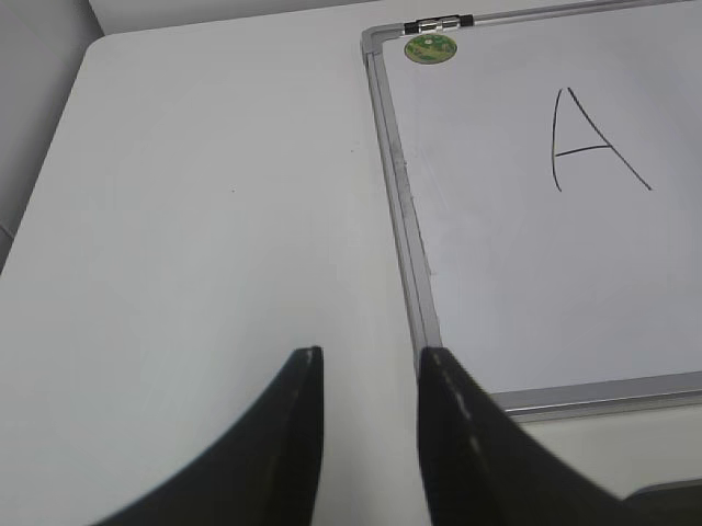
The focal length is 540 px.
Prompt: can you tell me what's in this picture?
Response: a framed whiteboard with a letter a drawn on it lies on a pale table, with a dark gripper's fingers at the bottom edge.

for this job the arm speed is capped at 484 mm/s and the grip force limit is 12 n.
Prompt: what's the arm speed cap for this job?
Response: the arm speed is capped at 484 mm/s.

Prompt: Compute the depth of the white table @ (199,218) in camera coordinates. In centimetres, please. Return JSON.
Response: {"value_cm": 46.2}

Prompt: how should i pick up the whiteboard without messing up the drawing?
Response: hold it by the frame and keep anything from rubbing the drawn lines.

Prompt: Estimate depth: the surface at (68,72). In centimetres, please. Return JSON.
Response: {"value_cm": 62.8}

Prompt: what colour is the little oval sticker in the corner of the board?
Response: mostly green

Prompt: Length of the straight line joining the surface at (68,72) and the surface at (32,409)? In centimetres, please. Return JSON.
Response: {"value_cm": 41.9}

